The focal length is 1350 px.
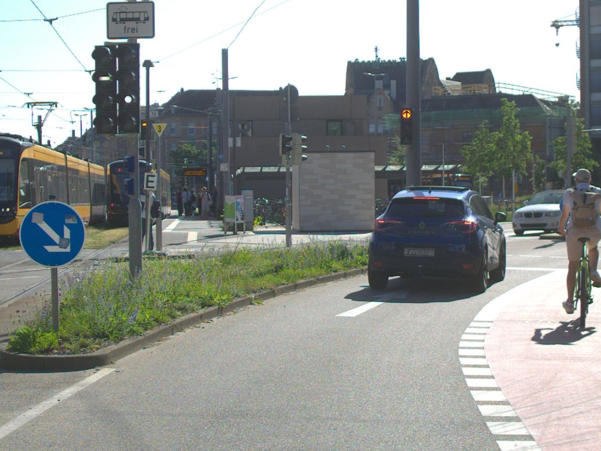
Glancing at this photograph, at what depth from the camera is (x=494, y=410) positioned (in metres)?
9.87

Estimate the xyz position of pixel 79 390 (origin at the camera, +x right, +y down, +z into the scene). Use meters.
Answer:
(-1.71, 1.27, 10.48)

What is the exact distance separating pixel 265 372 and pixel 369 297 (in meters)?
7.97

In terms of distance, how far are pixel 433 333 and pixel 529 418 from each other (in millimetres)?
5436

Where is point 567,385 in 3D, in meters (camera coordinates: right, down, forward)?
(2.18, 1.29, 11.09)

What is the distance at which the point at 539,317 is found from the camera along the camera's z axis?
662 inches

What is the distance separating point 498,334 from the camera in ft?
49.0

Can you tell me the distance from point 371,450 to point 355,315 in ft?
28.4

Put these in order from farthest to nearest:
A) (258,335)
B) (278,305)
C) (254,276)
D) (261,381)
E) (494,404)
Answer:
1. (254,276)
2. (278,305)
3. (258,335)
4. (261,381)
5. (494,404)

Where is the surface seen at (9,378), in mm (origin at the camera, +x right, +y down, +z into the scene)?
(-2394, 1250, 11097)

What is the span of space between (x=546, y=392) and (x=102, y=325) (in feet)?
13.8

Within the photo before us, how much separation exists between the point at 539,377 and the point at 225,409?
316 centimetres

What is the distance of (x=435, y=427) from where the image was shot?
9.09m

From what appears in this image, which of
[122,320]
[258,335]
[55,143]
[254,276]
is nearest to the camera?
[122,320]

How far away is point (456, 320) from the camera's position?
16.3 meters

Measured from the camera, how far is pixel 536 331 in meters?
15.4

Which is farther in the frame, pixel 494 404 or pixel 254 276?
pixel 254 276

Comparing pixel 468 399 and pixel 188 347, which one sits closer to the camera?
pixel 468 399

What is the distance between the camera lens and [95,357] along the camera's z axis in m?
11.8

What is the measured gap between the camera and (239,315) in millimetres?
16486

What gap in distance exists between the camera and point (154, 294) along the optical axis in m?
15.9

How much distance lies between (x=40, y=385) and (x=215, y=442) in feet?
11.7

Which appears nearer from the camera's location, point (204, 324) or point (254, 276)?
point (204, 324)
